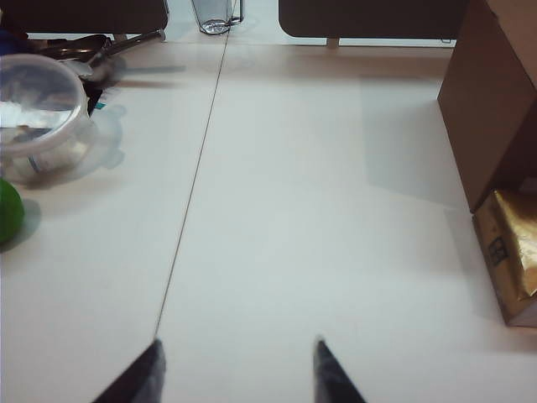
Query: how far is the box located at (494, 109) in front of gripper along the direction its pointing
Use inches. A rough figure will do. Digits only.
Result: 14
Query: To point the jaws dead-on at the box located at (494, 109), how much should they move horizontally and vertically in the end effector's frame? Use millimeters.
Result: right: 246, down: 35
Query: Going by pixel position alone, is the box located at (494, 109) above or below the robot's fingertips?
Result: above
